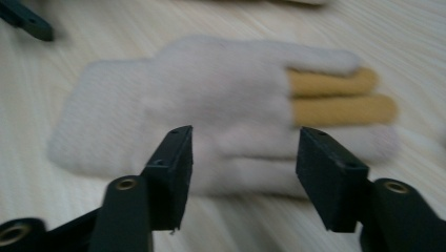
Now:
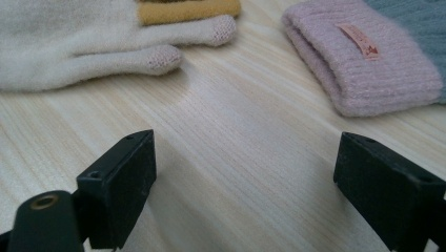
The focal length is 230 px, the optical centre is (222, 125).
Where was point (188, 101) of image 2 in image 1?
hidden
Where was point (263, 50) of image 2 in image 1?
[428, 173]
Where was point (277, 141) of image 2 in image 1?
out of view
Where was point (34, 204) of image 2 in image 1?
on the gripper
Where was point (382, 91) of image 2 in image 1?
out of view
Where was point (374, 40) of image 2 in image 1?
out of view
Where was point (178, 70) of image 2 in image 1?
hidden
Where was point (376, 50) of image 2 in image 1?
out of view
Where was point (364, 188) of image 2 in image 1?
on the gripper
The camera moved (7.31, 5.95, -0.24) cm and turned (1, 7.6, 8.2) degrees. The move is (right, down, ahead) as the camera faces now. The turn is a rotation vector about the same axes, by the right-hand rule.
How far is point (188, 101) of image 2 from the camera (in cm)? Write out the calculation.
In image 1: hidden, so can't triangulate
Depth by eye ≈ 12.3 cm
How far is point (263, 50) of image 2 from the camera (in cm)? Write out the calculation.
In image 1: (428, 173)
Lens distortion: small
With the camera's turn undone = (428, 173) rotated by (-1, -7.6, -8.2) degrees = (383, 147)
Shift in x = 383 - 263 = 120 px
Pixels from centre = 383 - 222 = 161 px
Depth = (focal length · move right - pixels from centre · move ahead) / shift = (230 · 7.31 - 161 · (-0.24)) / 120 = (1681.3 - (-38.64)) / 120 = 1719.94 / 120 = 14.3 cm
